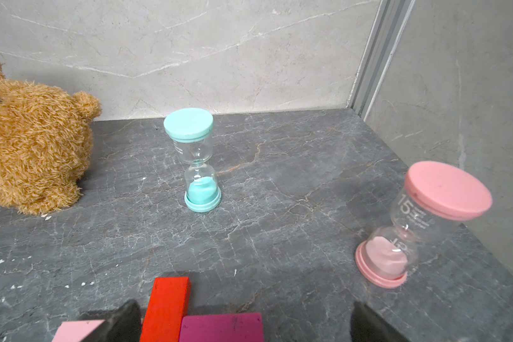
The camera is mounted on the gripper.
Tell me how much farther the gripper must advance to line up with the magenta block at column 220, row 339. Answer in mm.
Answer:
28
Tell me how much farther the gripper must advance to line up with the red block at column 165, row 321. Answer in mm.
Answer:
37
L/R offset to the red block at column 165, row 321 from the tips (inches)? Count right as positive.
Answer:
-2.5
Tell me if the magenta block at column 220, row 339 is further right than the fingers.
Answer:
No.
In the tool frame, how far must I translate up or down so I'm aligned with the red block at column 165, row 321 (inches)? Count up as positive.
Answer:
-2.5
